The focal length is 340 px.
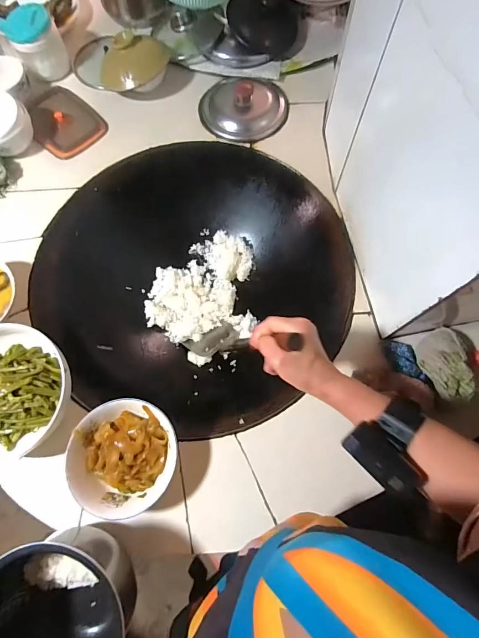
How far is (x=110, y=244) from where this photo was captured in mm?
739

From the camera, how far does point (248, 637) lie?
0.188 metres

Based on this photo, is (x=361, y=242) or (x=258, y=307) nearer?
(x=361, y=242)

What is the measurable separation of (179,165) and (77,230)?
254mm

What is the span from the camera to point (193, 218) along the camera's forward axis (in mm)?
791

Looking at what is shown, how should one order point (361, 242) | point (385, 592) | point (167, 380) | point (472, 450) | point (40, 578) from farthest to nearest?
point (167, 380), point (361, 242), point (40, 578), point (472, 450), point (385, 592)

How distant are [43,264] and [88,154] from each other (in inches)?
10.10

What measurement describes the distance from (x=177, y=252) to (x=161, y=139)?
0.779 feet

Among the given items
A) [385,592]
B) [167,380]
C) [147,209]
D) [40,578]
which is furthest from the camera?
[147,209]

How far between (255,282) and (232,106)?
38.2 centimetres

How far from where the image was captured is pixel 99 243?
727mm

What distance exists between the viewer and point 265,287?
0.766m

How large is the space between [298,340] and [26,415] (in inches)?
16.68

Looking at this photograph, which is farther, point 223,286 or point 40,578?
point 223,286

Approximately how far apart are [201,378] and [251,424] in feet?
0.557

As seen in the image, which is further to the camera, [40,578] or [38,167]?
[38,167]

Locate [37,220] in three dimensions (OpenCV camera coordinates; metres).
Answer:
(-0.387, -0.188, 0.662)

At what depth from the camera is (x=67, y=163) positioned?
0.719 metres

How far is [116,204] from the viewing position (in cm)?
73.1

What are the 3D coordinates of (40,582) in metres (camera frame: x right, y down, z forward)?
(-0.264, 0.349, 0.457)

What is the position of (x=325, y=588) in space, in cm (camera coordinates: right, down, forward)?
(4.6, 14.4, 18.5)

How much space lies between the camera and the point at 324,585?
18.6 cm

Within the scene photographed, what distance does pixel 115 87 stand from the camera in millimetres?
720
